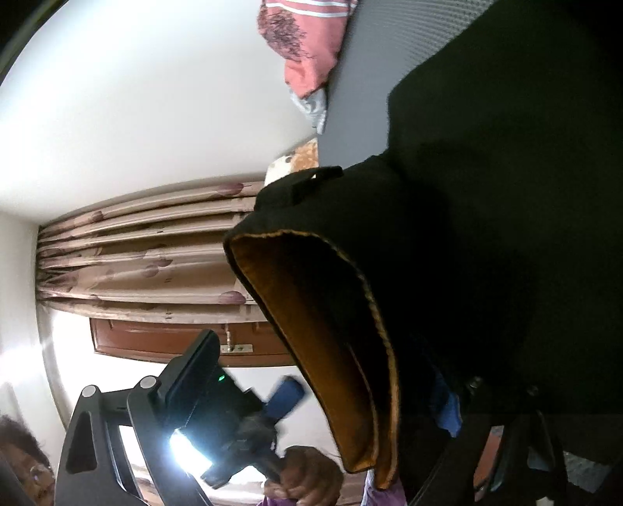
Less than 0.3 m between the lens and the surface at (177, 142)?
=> no
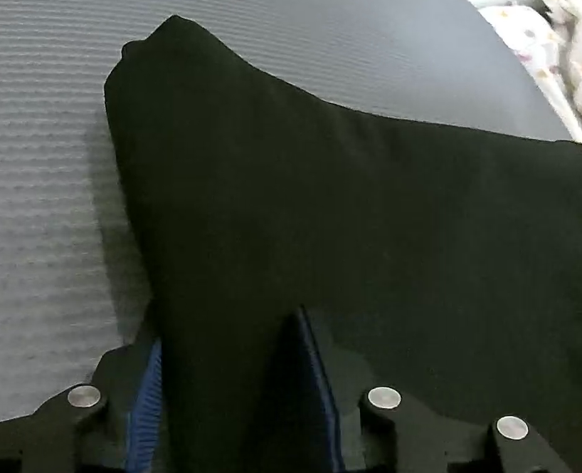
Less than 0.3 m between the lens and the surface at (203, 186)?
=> yes
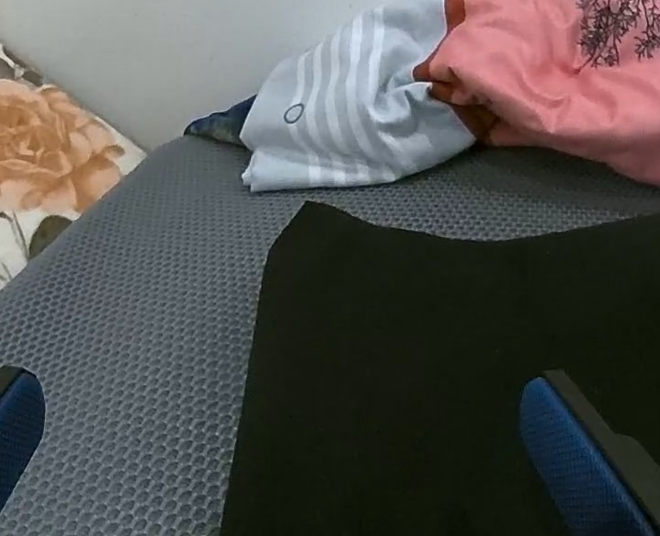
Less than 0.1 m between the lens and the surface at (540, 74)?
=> no
